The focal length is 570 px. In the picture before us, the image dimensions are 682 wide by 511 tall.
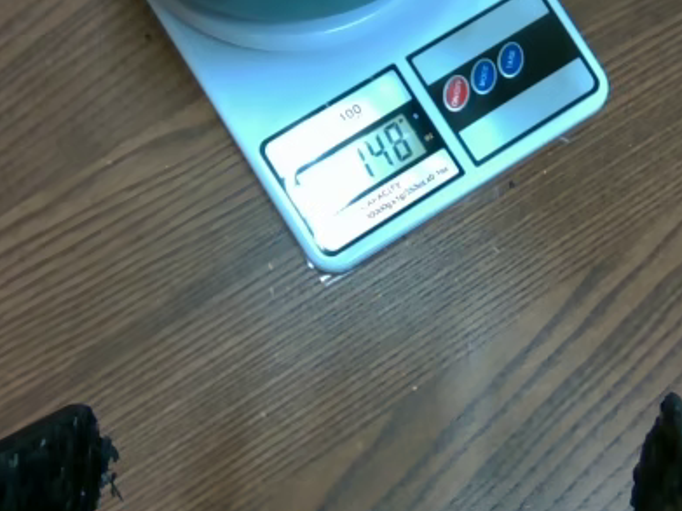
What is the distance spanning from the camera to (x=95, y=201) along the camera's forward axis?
0.843 feet

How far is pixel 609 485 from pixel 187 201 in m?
0.215

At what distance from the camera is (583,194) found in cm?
24.4

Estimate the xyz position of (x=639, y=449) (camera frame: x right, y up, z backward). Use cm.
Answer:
(12.4, -8.0, -22.7)

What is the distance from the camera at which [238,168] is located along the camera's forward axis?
256 millimetres

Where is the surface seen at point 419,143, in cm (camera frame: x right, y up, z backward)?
(3.3, 4.7, -23.5)

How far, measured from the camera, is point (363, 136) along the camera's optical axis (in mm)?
235

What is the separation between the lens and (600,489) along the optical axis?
0.226 m

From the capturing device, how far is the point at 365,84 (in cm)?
23.7

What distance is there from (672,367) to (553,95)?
12.7 cm

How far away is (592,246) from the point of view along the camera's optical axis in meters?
0.241

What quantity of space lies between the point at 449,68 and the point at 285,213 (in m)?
0.093

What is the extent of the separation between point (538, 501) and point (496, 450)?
0.085 feet

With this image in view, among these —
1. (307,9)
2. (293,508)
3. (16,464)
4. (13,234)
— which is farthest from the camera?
(13,234)

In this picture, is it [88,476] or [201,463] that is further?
[201,463]

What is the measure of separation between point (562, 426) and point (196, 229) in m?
0.177

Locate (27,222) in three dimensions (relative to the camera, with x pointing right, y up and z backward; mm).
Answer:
(-137, 15, -257)

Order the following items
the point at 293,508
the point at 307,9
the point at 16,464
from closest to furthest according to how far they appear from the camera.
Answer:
the point at 16,464, the point at 307,9, the point at 293,508

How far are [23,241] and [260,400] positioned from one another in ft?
0.410

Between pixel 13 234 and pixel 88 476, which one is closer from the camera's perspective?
pixel 88 476

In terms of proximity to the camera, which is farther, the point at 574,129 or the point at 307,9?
the point at 574,129

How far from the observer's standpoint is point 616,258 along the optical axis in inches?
9.43

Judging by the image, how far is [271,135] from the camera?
23.6cm
